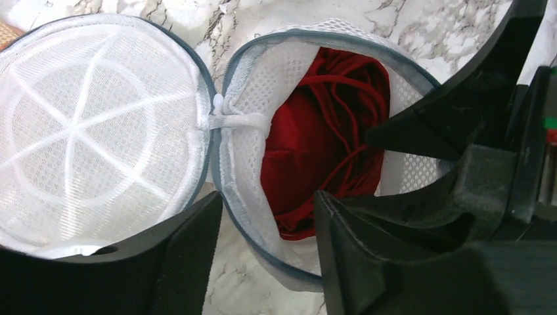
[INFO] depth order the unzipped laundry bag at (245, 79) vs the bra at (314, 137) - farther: the bra
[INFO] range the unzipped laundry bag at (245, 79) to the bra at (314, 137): 3.1 inches
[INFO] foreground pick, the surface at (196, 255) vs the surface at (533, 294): the surface at (533, 294)
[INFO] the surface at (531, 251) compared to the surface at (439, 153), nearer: the surface at (531, 251)
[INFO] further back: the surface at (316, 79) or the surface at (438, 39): the surface at (438, 39)
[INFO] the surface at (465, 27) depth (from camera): 12.6 inches
